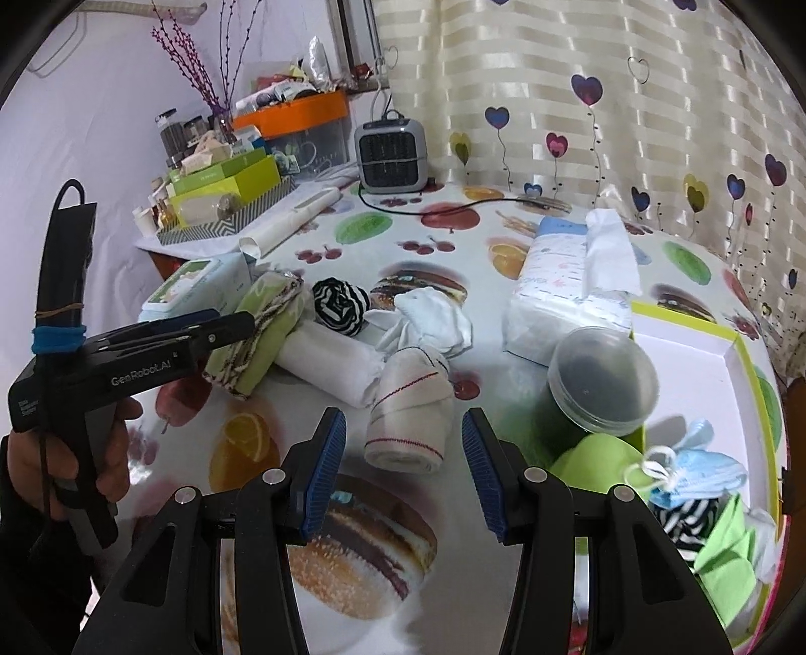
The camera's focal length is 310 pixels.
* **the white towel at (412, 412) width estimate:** 5cm
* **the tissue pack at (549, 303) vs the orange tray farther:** The orange tray
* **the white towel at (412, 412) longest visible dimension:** 8cm
